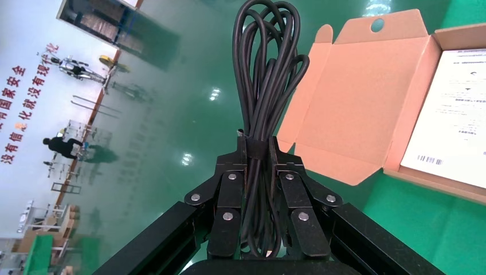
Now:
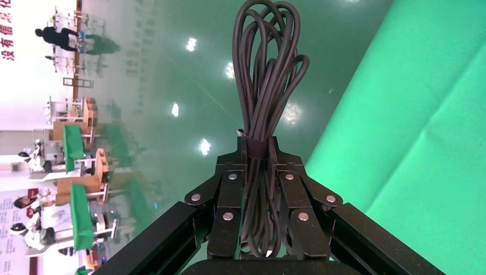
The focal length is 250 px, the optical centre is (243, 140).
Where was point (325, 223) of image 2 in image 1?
on the gripper
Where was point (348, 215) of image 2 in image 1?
on the gripper
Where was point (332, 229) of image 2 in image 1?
on the gripper
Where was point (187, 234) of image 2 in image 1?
on the gripper
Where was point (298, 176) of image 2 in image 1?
on the gripper
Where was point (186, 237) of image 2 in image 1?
on the gripper
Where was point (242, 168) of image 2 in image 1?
on the gripper
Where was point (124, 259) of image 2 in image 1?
on the gripper
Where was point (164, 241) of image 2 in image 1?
on the gripper
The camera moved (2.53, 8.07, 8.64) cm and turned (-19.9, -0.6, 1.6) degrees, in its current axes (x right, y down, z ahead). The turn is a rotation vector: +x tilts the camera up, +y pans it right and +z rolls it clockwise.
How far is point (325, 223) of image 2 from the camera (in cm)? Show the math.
Match in image 1: it moves with the camera, so can't triangulate
Depth by eye ≈ 10.6 cm
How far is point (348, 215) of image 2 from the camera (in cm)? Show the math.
Match in image 1: it moves with the camera, so can't triangulate
Depth by eye ≈ 9.7 cm
